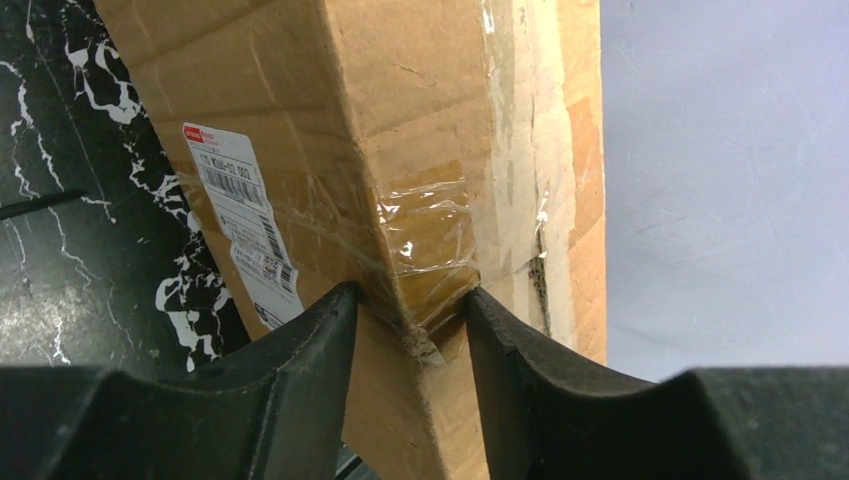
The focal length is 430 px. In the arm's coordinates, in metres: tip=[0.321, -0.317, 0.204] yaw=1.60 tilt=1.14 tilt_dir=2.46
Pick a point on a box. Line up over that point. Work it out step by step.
Box: pixel (378, 125)
Where the gripper would land: (258, 269)
Offset right in the picture ≈ -0.043 m, ignoring height (the point only appears right of the landing spot because of the viewpoint)
Offset up in the picture ≈ 0.050 m
Picture right, in the arm's axes = (cos(yaw), sin(yaw)) = (cos(1.60), sin(1.60)) = (-0.029, 1.000)
Picture up, in the arm's axes = (-sin(yaw), cos(yaw)) = (-1.000, -0.029)
Move = offset right * picture right + offset up * picture up = -0.043 * (-0.029, 1.000) + 0.050 * (-1.000, -0.029) = (-0.049, -0.044) m
Target = tip + move = (0.321, -0.317) + (-0.049, -0.044) = (0.272, -0.361) m
Length of the move = sqrt((-0.049)^2 + (-0.044)^2) = 0.066 m
Lined up to begin with (within 0.02 m)? 0.066 >= 0.02, so no
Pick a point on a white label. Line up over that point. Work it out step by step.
White label: pixel (222, 149)
Where the gripper would land: (258, 269)
Offset right in the picture ≈ -0.027 m
Offset up in the picture ≈ 0.052 m
Picture right, in the arm's axes = (cos(yaw), sin(yaw)) = (cos(1.60), sin(1.60)) = (-0.029, 1.000)
Picture up, in the arm's axes = (-sin(yaw), cos(yaw)) = (-1.000, -0.029)
Move = offset right * picture right + offset up * picture up = -0.027 * (-0.029, 1.000) + 0.052 * (-1.000, -0.029) = (-0.051, -0.029) m
Target = tip + move = (0.321, -0.317) + (-0.051, -0.029) = (0.270, -0.346) m
Length of the move = sqrt((-0.051)^2 + (-0.029)^2) = 0.059 m
Lined up to begin with (within 0.02 m)? 0.059 >= 0.02, so no
